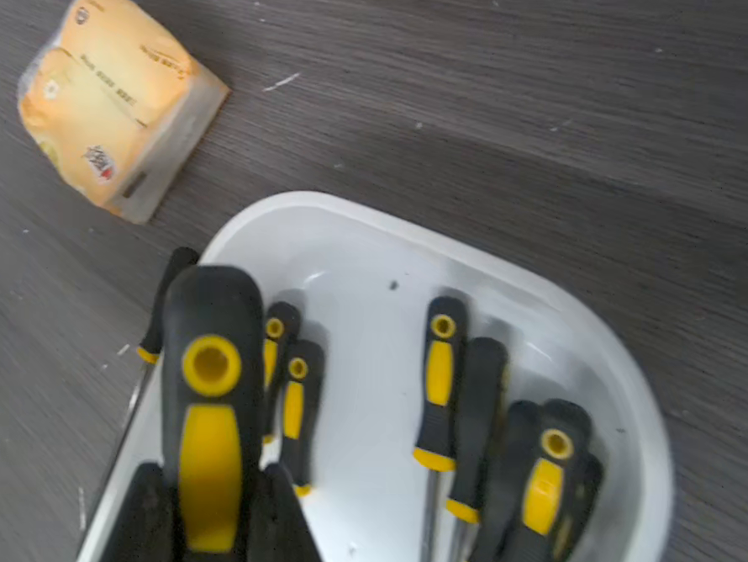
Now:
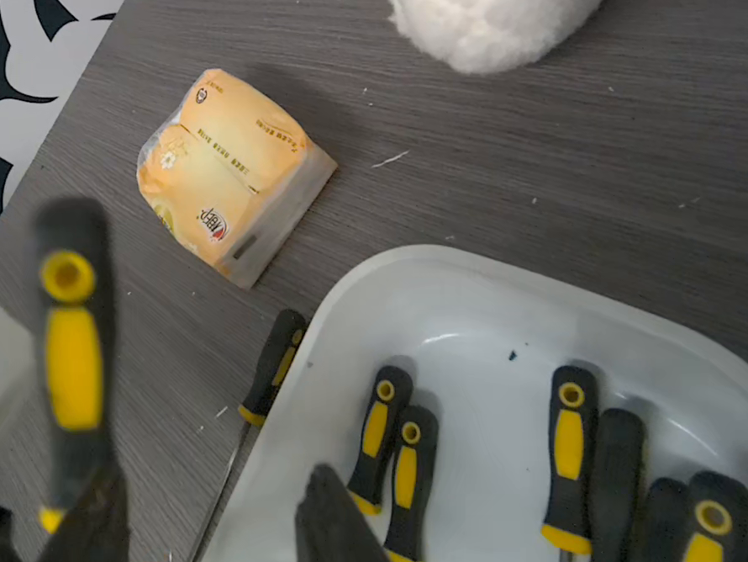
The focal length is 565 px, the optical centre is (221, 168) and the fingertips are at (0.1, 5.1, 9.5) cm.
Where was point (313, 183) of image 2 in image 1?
[204, 112]
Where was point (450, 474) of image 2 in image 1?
[335, 401]
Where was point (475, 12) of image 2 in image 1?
out of view
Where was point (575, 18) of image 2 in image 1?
out of view
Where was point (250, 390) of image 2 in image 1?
[148, 329]
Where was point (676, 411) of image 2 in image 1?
[534, 334]
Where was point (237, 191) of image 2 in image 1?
[124, 125]
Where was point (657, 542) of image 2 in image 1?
[510, 463]
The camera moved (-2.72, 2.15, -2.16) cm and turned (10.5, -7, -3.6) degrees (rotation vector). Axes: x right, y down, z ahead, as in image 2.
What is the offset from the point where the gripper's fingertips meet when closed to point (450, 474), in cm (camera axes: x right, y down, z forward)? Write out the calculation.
Match in image 1: (335, 401)
Lens distortion: small
Corrected for the turn = (335, 401) rotated by (-10.5, 7, 3.6) degrees = (405, 555)
Parallax in y = 555 - 474 = 81 px
Pixels from centre = 555 - 168 = 387 px
Depth = (focal length * move down - pixels from centre * move ahead) / parallax = (565 * 2.15 - 387 * (-2.16)) / 81 = (1214.75 - (-835.92)) / 81 = 2050.67 / 81 = 25.3 cm
Right of the camera: about 10.3 cm
Down from the camera: about 12.8 cm
Offset = (right, down, depth) - fingertips = (10.3, 12.8, 25.3) - (0.1, 5.1, 9.5) = (10.2, 7.7, 15.8) cm
Between the fingers? no
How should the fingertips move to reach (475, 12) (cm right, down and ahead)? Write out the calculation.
Match in image 1: out of view, so can't triangulate
Depth by eye: about 26.1 cm
Right of the camera: about 11.8 cm
Down from the camera: about -6.7 cm
Offset = (right, down, depth) - fingertips = (11.8, -6.7, 26.1) - (0.1, 5.1, 9.5) = (11.7, -11.8, 16.6) cm
Between the fingers? no
